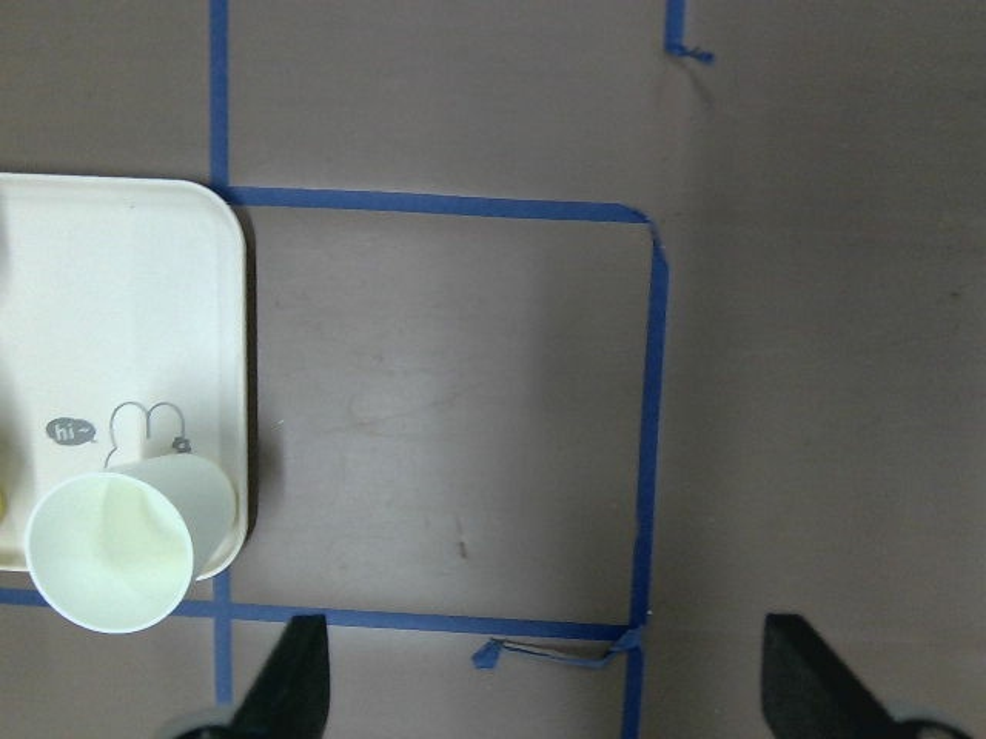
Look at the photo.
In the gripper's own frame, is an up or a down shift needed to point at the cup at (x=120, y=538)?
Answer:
down
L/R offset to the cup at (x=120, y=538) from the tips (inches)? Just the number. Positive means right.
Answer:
-8.7
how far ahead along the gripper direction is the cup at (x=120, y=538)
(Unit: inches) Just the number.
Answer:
8.8
